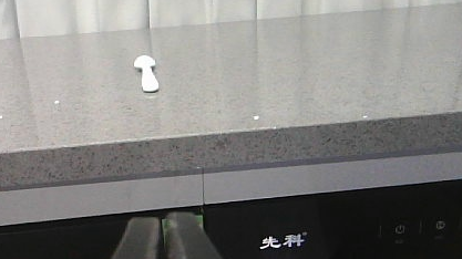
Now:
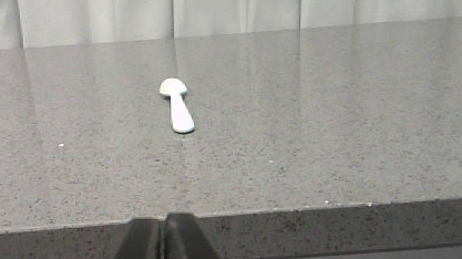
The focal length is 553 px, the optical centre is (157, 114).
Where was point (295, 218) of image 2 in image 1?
[223, 139]
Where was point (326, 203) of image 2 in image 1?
[245, 128]
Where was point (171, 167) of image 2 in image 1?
[139, 112]
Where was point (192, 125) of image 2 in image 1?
[157, 87]
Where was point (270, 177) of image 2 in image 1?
[210, 116]
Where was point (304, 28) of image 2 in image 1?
[259, 19]
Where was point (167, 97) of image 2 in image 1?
[140, 69]
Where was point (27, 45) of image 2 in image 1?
[23, 35]
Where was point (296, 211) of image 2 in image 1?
[224, 134]
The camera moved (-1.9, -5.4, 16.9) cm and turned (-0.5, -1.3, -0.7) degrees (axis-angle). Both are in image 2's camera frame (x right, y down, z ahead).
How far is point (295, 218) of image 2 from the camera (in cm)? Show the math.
Same point in image 1: (223, 139)
Lens distortion: small
Without the rotation = (223, 139) rotated by (0.5, 1.3, 0.7) degrees = (235, 135)
Parallax in y = 135 - 218 = -83 px
Pixels from centre = 135 - 114 = 21 px
Depth = (focal length * move down - pixels from centre * move ahead) / parallax = (553 * (-5.4) - 21 * 16.9) / (-83) = (-2986.2 - 354.9) / (-83) = -3341.1 / (-83) = 40.3 cm
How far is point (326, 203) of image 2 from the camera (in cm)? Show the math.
Same point in image 1: (245, 128)
Lens distortion: small
Without the rotation = (245, 128) rotated by (0.5, 1.3, 0.7) degrees = (258, 124)
Parallax in y = 124 - 203 = -79 px
Pixels from centre = 124 - 114 = 10 px
Depth = (focal length * move down - pixels from centre * move ahead) / parallax = (553 * (-5.4) - 10 * 16.9) / (-79) = (-2986.2 - 169) / (-79) = -3155.2 / (-79) = 39.9 cm
